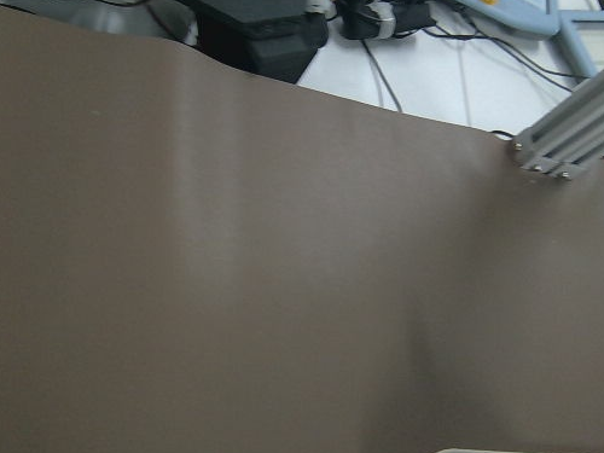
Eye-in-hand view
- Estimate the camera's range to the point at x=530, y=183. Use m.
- Maybe 0.518 m.
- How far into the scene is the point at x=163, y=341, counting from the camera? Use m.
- It's roughly 0.348 m from the lens.
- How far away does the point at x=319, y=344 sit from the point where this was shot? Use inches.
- 15.1 in or so.
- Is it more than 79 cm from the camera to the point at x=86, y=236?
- No.
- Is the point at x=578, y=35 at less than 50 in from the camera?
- Yes.
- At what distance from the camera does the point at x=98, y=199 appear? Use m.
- The point at x=98, y=199 sits about 0.369 m away.
